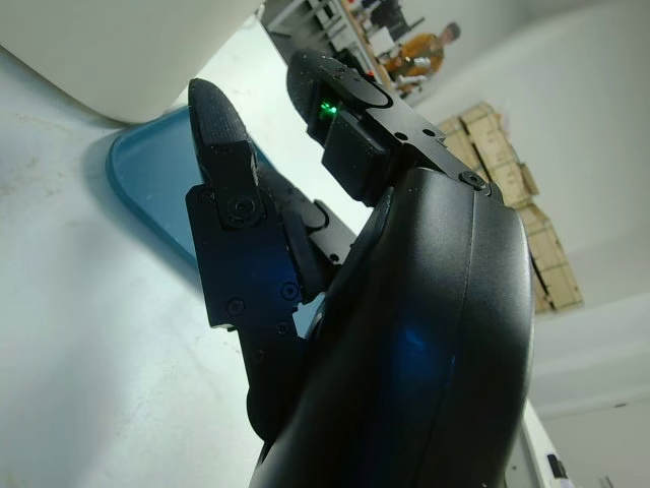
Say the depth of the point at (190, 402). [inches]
6.8 in
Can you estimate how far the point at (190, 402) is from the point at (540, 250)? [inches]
165.7 in
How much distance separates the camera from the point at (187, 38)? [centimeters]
16.5 cm
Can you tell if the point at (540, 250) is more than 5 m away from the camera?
no
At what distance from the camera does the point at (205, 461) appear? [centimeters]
16.7 cm
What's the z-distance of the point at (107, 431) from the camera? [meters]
0.138 m
